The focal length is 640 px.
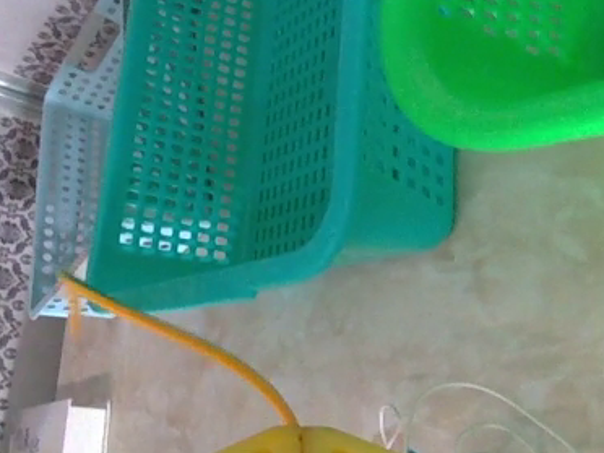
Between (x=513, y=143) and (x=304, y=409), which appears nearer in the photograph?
(x=513, y=143)

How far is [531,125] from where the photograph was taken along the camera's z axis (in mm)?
186

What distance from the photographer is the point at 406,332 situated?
13.20 inches

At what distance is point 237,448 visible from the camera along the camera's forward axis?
82 mm

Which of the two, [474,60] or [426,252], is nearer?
[474,60]

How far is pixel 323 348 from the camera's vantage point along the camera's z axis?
385mm

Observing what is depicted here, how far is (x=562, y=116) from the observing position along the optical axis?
179 mm

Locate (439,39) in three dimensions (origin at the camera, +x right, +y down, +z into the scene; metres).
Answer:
(0.053, -0.072, 0.245)

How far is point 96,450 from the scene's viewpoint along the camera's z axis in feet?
1.911

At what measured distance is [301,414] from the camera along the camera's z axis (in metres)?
0.387

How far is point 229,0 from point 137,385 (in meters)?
0.340

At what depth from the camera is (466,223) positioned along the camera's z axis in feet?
1.051

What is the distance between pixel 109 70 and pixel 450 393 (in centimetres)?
56.0

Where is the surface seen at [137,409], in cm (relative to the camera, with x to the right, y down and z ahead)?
(-14.4, 16.0, 55.8)

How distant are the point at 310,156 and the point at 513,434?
225 millimetres

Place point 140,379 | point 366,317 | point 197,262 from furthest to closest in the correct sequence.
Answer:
point 140,379 → point 197,262 → point 366,317

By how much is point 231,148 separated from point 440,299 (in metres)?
0.227

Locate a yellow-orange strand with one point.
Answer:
[197, 343]
